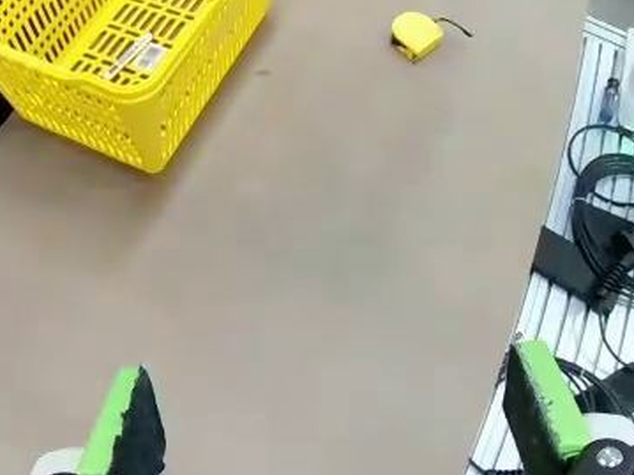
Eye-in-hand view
> Let me know the depth of the bench located at [311, 237].
Its depth is about 638 millimeters.
> Find how much deeper the spot at [317, 327] is than the spot at [551, 461] in this image.
It's 491 millimeters deeper.
> Find the depth of the spot at [18, 219].
The depth is 615 millimeters.
> Is the spot at [256, 166] set back farther from the camera than the spot at [627, 290]? Yes or no?
no
> Taking depth into account, what's the distance between the spot at [256, 166] and the bench located at [311, 237]?
Close to 99 millimeters.
> Which of the two, the spot at [631, 452] or the spot at [128, 200], is further from the camera?
That would be the spot at [128, 200].
